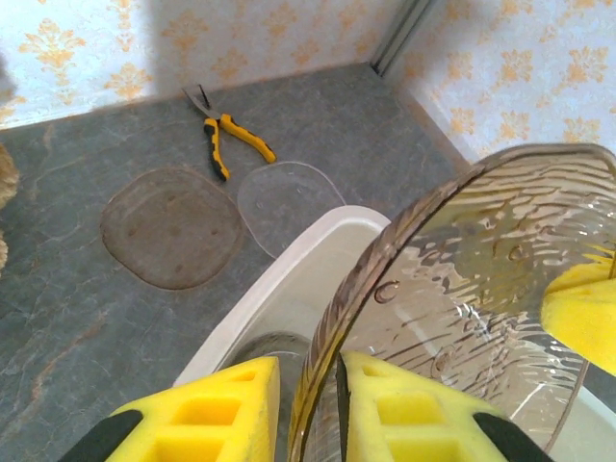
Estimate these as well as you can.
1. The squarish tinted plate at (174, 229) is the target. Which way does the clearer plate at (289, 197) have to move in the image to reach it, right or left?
Left.
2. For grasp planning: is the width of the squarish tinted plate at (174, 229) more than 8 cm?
Yes.
